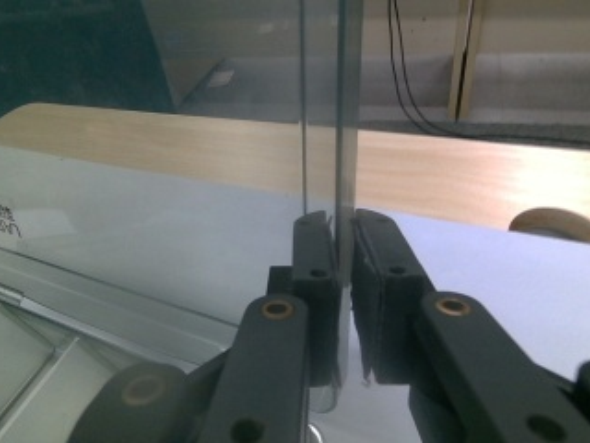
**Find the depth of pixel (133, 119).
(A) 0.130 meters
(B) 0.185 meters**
A

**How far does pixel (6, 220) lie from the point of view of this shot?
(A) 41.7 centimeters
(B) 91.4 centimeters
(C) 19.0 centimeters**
C

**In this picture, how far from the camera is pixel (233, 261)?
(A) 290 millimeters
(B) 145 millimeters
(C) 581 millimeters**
B

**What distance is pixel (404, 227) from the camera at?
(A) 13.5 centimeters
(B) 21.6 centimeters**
B

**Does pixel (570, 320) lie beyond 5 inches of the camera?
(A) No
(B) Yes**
B

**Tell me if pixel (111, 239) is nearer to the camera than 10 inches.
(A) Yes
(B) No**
A

